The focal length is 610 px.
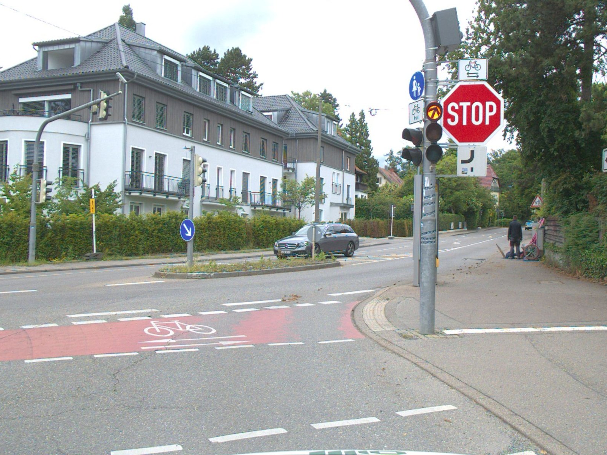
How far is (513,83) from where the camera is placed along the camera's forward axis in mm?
19297

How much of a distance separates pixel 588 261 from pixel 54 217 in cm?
2632

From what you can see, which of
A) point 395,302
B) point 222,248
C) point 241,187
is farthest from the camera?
point 241,187

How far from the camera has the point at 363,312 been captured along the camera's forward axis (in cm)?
1116

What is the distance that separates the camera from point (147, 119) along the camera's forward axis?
3739cm

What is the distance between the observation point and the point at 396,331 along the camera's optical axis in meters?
9.02

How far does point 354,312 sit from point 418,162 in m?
3.31

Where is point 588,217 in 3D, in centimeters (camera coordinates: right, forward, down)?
(782, 1652, -28)

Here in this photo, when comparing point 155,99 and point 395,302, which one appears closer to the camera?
point 395,302

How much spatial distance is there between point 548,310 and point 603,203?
6.36 metres

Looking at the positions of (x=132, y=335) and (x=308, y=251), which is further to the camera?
(x=308, y=251)

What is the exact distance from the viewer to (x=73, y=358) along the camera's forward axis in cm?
703

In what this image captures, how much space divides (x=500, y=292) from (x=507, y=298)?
3.22 ft

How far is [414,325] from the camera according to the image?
939 centimetres

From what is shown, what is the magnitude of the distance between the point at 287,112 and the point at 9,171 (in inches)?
1312

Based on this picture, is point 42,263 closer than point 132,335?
No

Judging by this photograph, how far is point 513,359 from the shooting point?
23.3ft

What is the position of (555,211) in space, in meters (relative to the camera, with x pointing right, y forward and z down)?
(8.24, 19.72, -0.49)

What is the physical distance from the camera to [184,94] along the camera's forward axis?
1572 inches

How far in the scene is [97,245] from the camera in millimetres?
27361

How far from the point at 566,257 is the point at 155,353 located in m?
14.8

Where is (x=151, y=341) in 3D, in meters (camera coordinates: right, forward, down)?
(-1.97, 8.06, 1.41)

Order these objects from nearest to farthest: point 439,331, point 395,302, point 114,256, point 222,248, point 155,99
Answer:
point 439,331 < point 395,302 < point 114,256 < point 222,248 < point 155,99
